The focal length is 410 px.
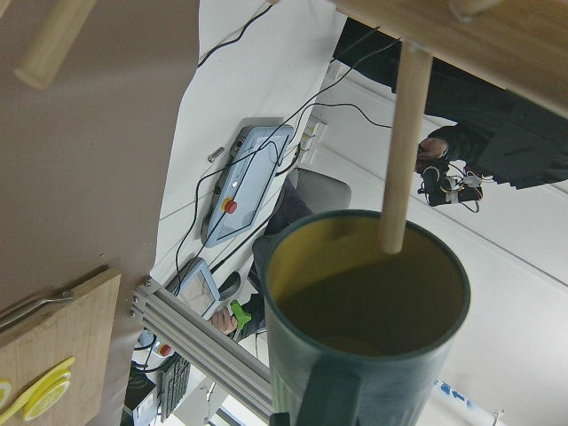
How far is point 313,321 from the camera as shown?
20.5 cm

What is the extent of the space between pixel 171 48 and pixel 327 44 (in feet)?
2.21

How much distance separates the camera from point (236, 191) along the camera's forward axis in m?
0.90

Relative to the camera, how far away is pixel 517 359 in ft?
8.00

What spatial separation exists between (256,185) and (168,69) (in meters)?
0.60

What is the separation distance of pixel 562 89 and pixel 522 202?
2.37 metres

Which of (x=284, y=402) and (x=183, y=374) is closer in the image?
(x=284, y=402)

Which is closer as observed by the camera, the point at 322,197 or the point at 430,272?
the point at 430,272

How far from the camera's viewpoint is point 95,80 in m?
0.33

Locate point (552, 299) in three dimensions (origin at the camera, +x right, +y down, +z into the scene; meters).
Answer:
(1.468, 0.464, 2.244)

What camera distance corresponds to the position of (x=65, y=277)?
43.6cm

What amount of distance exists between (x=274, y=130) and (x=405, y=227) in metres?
0.76

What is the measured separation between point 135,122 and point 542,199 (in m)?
2.26

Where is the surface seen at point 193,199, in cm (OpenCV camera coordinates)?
(-18.0, -3.1, 82.3)

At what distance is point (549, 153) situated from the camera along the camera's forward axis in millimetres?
821

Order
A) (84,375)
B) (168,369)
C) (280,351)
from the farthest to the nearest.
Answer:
(168,369), (84,375), (280,351)

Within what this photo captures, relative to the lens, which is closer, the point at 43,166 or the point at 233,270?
the point at 43,166

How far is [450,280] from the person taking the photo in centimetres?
15.9

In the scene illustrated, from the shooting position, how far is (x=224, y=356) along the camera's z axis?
53.7 centimetres

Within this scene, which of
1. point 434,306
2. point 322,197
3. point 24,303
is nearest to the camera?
point 434,306

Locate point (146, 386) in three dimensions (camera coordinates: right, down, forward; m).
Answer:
(-0.343, 0.430, 1.031)

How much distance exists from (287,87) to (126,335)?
605 mm

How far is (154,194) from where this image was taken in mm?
496
